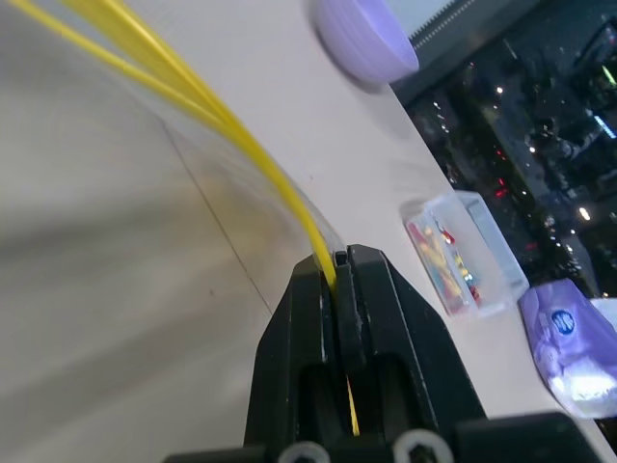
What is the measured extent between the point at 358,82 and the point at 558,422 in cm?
44.0

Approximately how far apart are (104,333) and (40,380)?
21 mm

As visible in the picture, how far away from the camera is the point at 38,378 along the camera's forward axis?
0.330ft

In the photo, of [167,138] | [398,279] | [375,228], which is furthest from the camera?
[375,228]

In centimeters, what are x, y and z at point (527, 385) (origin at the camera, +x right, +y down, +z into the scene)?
(23.9, 16.4, 40.2)

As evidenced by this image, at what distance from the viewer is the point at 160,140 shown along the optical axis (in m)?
0.169

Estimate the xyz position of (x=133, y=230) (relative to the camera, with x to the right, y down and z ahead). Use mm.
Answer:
(-63, -1, 141)

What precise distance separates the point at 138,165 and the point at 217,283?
5.8cm

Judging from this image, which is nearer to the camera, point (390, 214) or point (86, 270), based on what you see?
point (86, 270)

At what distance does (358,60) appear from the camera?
1.187 feet

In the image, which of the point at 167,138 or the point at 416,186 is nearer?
the point at 167,138

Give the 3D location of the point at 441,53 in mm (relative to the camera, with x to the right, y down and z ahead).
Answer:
(233, -300, 639)

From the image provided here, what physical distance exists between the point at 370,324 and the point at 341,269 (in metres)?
0.016

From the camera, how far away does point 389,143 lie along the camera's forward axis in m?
0.456

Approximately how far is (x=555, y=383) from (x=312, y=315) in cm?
45.5

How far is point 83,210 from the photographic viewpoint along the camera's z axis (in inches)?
5.08

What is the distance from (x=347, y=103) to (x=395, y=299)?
1.166 feet

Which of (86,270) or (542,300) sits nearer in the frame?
(86,270)

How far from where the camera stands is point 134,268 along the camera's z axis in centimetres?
13.5

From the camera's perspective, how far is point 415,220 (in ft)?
1.173

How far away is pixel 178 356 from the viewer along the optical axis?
13.4cm

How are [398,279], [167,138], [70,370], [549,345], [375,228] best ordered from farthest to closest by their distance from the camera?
[549,345] → [375,228] → [167,138] → [70,370] → [398,279]

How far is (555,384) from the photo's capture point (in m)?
0.404
